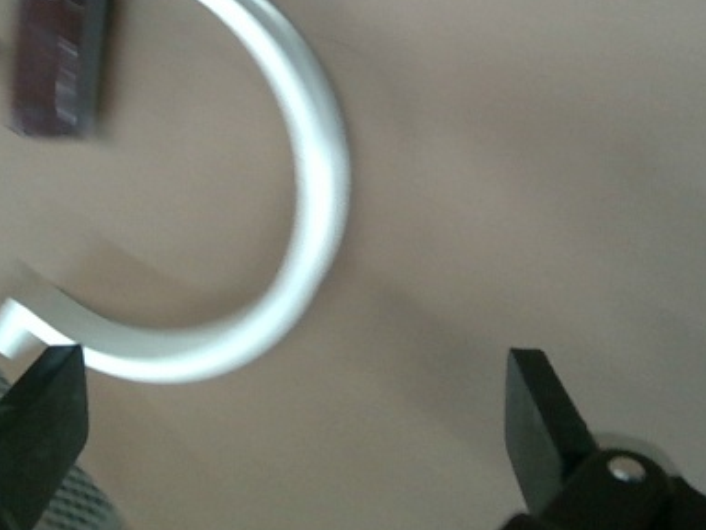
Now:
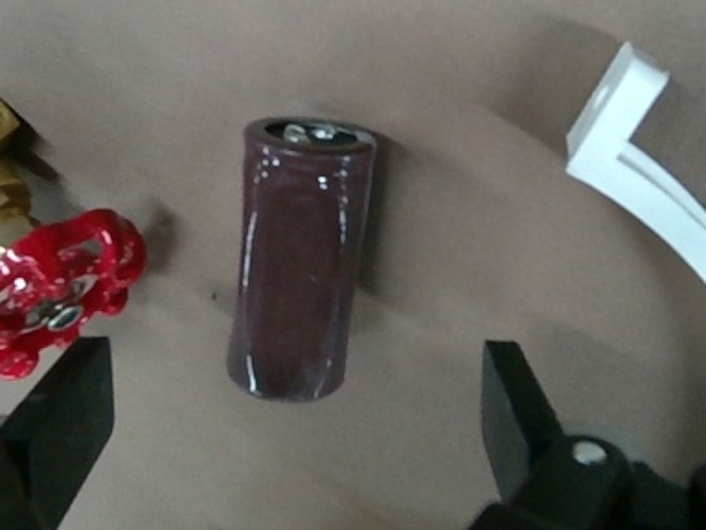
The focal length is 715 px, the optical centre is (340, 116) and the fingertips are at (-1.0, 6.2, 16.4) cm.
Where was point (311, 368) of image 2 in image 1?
[55, 119]
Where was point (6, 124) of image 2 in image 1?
out of view
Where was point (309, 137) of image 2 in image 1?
out of view
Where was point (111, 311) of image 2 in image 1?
out of view
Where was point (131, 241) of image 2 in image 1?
out of view
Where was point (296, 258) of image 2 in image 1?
[45, 46]
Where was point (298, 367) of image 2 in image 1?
[46, 117]
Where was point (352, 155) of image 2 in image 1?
out of view
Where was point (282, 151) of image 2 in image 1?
out of view
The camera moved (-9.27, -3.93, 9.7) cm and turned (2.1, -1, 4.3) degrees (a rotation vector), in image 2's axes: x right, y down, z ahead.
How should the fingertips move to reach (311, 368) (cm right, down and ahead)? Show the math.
Match in image 1: (55, 119)
Lens distortion: small
With the camera's turn undone = (55, 119) rotated by (-2.1, 1, -4.3) degrees = (71, 166)
Parallax in x = 71 - 311 = -240 px
Pixels from centre = 71 - 340 = -269 px
Depth = (focal length * move right - pixels from centre * move ahead) / parallax = (715 * (-9.27) - (-269) * 9.7) / (-240) = (-6628.05 - (-2609.3)) / (-240) = -4018.75 / (-240) = 16.7 cm
Right of the camera = (x - centre x) * depth / focal length = (311 - 340) * 16.7 / 715 = -0.7 cm
Down from the camera = (y - centre y) * depth / focal length = (368 - 116) * 16.7 / 715 = 5.9 cm
Offset = (right, down, depth) - fingertips = (-0.7, 5.9, 16.7) - (-1.0, 6.2, 16.4) = (0.3, -0.3, 0.3) cm
Between the fingers? yes
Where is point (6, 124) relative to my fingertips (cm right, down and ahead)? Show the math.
Match in image 1: out of view, so can't triangulate
Depth by eye: about 19.4 cm
Right of the camera = (x - centre x) * depth / focal length = (6 - 340) * 19.4 / 715 = -9.1 cm
Down from the camera = (y - centre y) * depth / focal length = (124 - 116) * 19.4 / 715 = 0.2 cm
Offset = (right, down, depth) - fingertips = (-9.1, 0.2, 19.4) - (-1.0, 6.2, 16.4) = (-8.1, -6.0, 3.0) cm
Between the fingers? no
